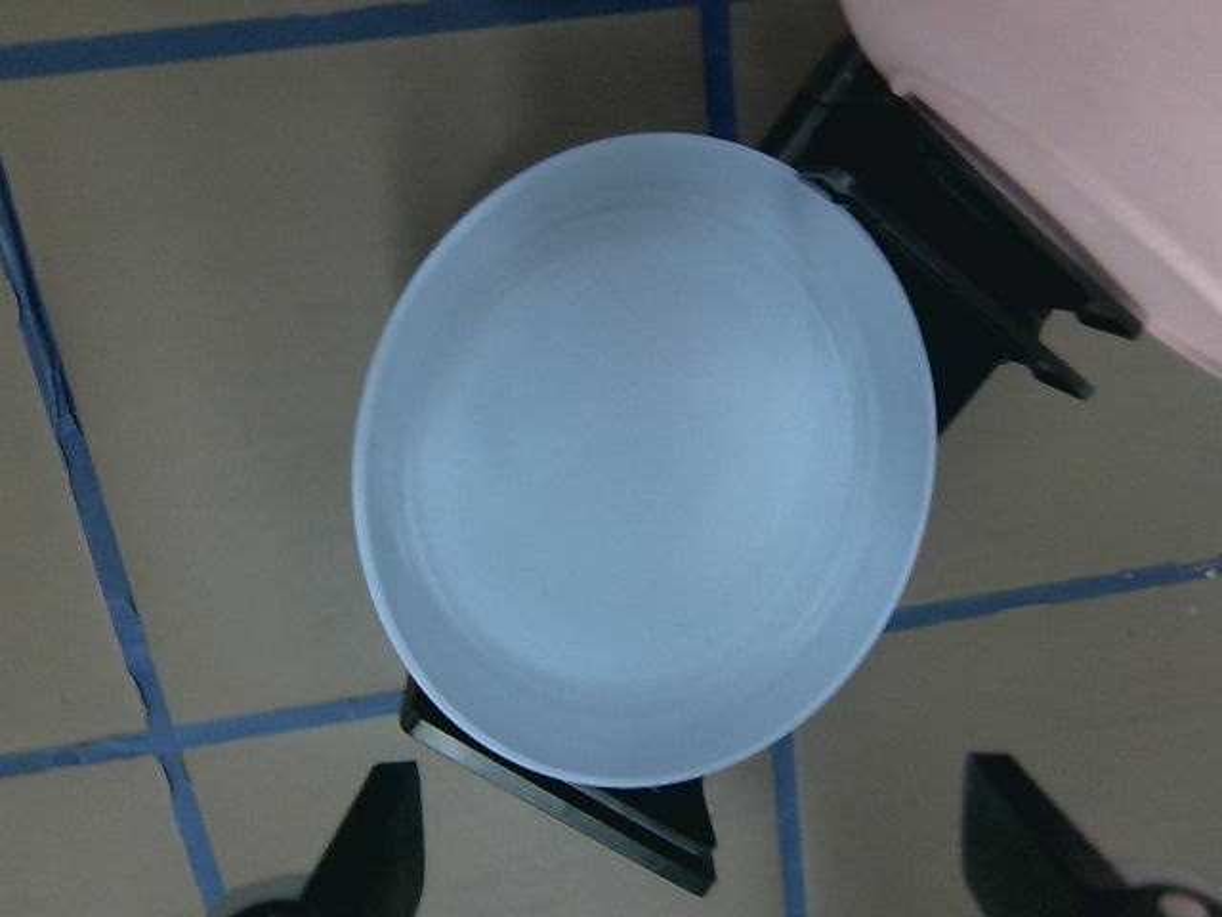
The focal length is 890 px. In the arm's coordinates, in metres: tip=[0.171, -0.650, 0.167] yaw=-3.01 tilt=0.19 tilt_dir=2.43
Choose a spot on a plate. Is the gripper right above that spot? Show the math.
Plate: pixel (642, 463)
Spot straight below the gripper: (597, 513)
Offset right in the image ≈ 0.017 m
Offset up in the image ≈ 0.018 m
Image right, in the arm's axes = (cos(yaw), sin(yaw)) = (cos(-3.01), sin(-3.01)) = (-0.991, -0.131)
Image up, in the arm's axes = (-sin(yaw), cos(yaw)) = (0.131, -0.991)
Move = offset right × image right + offset up × image up = 0.017 × (-0.991, -0.131) + 0.018 × (0.131, -0.991) = (-0.014, -0.020) m
Goal = tip + move = (0.171, -0.650) + (-0.014, -0.020) = (0.157, -0.670) m
Distance to move = √((-0.014)² + (-0.020)²) = 0.024 m
Lined up (within 0.02 m)? 0.024 ≥ 0.02, so no
